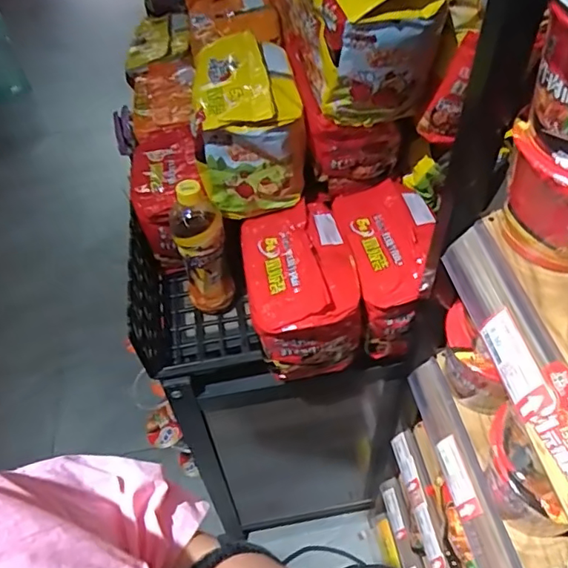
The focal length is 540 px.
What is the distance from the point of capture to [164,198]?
2.530ft

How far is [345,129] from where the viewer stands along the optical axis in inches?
26.10

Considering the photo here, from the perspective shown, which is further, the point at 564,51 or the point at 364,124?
the point at 364,124

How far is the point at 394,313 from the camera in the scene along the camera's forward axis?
0.67 meters

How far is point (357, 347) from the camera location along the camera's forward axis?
0.73m

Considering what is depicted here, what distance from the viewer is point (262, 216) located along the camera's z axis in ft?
2.44

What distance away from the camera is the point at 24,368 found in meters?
1.78

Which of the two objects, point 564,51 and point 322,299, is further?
point 322,299

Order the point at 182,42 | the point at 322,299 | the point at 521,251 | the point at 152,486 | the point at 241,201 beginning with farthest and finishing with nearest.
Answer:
the point at 182,42, the point at 241,201, the point at 322,299, the point at 521,251, the point at 152,486

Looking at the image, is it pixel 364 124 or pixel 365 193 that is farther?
pixel 365 193

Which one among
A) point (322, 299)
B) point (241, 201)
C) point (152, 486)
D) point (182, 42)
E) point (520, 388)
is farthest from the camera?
point (182, 42)

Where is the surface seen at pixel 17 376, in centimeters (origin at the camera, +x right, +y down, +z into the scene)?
(-85.9, 29.8, 176.9)

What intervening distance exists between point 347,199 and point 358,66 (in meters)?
0.21

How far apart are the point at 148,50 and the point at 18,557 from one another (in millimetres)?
1038

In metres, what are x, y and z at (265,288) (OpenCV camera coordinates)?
(-0.022, 0.006, 0.677)

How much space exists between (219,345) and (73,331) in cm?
122.5

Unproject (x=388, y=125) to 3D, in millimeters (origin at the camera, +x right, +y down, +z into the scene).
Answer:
(135, -204, 692)

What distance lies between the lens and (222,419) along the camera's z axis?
2.806 feet

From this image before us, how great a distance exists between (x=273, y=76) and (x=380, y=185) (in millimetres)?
204

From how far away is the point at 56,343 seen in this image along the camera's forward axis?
1823mm

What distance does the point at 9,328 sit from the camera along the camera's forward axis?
73.83 inches

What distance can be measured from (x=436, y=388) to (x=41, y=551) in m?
0.57

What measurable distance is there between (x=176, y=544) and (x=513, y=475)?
1.100 feet
